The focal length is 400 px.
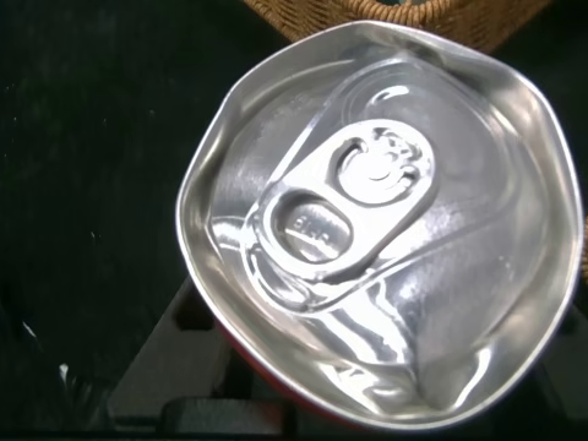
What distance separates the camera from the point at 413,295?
8.2 centimetres

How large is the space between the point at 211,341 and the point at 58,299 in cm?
17.3

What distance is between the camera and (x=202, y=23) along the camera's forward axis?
0.959ft

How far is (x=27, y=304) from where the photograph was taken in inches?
8.82

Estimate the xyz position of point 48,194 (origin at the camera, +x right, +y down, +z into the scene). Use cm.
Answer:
(-14.7, -1.6, 25.3)

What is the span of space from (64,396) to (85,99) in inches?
7.37

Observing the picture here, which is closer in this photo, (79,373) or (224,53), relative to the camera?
(79,373)

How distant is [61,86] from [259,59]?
0.461 ft

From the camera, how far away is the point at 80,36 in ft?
1.018

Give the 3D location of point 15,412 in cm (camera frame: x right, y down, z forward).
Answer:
(-13.3, 9.2, 20.1)

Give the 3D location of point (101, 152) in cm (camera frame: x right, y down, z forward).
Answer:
(-11.9, -4.2, 25.9)

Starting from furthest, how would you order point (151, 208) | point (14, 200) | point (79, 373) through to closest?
1. point (14, 200)
2. point (151, 208)
3. point (79, 373)

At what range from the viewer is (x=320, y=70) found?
0.110m

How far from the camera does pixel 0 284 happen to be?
0.233 m

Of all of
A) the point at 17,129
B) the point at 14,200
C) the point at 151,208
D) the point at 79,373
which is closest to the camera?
the point at 79,373

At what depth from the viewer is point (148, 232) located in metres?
0.228

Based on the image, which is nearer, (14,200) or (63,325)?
(63,325)

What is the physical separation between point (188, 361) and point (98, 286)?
0.160 meters

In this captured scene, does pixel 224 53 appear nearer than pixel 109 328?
No

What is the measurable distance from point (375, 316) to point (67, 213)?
0.726 ft

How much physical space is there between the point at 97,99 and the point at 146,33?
63 millimetres

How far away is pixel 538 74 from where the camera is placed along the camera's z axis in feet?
0.725

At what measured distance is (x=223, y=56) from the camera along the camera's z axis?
274mm
